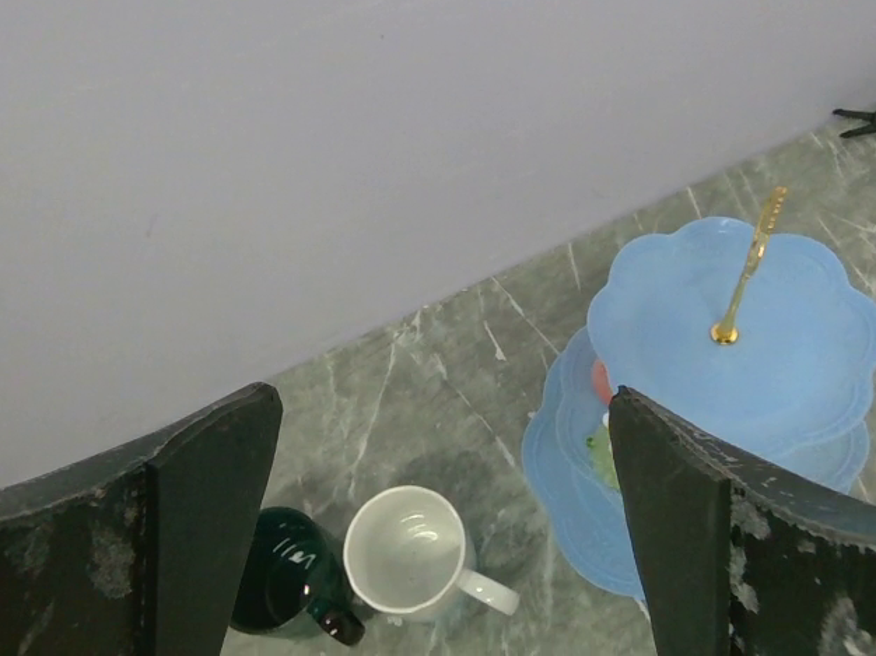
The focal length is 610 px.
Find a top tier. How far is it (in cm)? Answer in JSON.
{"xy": [774, 390], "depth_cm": 32.3}
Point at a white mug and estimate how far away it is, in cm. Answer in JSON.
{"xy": [407, 544], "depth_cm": 49.3}
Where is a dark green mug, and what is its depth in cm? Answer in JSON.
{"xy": [304, 551], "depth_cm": 51.5}
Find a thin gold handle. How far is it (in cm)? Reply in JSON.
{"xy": [725, 333], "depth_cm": 34.4}
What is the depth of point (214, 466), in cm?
11.1
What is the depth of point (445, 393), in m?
0.585
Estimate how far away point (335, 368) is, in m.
0.620
